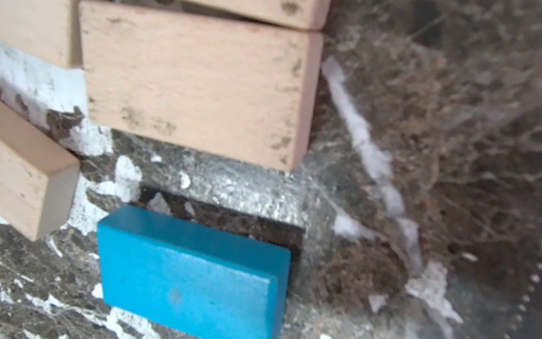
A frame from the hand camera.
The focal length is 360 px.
Which of the teal rectangular block at (192,281) and the surface at (112,330) is at the front, depth-wise?
1) the teal rectangular block at (192,281)
2) the surface at (112,330)

1

In terms of distance from the camera, by what margin does the surface at (68,144) exceed the surface at (193,269)?
1) 0.046 m
2) 0.011 m
3) 0.023 m

3

What's the distance between the teal rectangular block at (192,281) and the surface at (68,144)?
1) 0.065 m
2) 0.036 m
3) 0.011 m
4) 0.020 m

1

What's the depth of the surface at (503,314) in this frame?
1) 0.093 m
2) 0.051 m
3) 0.170 m

1

Distance of the surface at (277,203) from the lens?
1) 0.070 m
2) 0.046 m
3) 0.106 m
4) 0.161 m

3

What's the camera depth reading for the surface at (338,206)?
1) 0.051 m
2) 0.100 m

2

Report the depth value at the surface at (353,154).
1) 0.304 m
2) 0.094 m
3) 0.546 m
4) 0.169 m

2

I want to know how far the surface at (503,314) is from the surface at (193,269).
1) 0.127 m
2) 0.085 m

2

